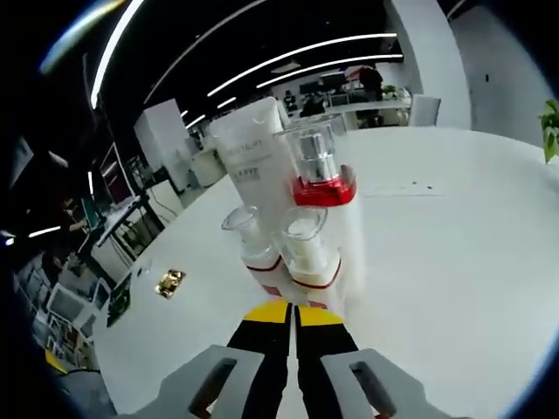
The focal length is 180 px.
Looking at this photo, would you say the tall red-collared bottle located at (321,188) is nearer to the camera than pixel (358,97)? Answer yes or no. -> yes
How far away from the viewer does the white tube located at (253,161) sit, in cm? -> 11.8 cm
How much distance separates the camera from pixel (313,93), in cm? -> 442.0 cm
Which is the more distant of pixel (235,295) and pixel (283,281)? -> pixel (235,295)
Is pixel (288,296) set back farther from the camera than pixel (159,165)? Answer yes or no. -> no
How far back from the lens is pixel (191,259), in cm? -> 31.7 cm
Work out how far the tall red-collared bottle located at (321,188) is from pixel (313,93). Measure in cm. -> 564.5 cm
